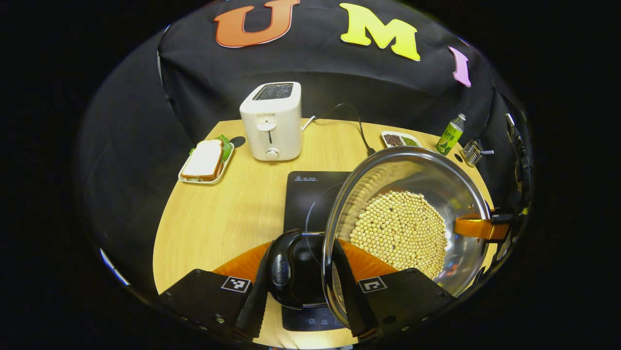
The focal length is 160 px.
greater camera distance (the steel pot @ <417, 170>, the black induction cooktop @ <310, 194>): The black induction cooktop
the spot at pixel <246, 249> depth from viewpoint: 22.4cm
which nearer the spot at pixel <246, 207> vs the spot at pixel <264, 88>: The spot at pixel <246, 207>
farther from lens, the white toaster @ <272, 121> or the spot at pixel <332, 123>: The spot at pixel <332, 123>
range delta the spot at pixel <176, 155> minus the spot at pixel <255, 165>: 12.7cm
the sandwich plate @ <206, 163> depth value: 30.1cm
Distance (the spot at pixel <332, 123>, the sandwich plate @ <206, 163>): 39.6cm
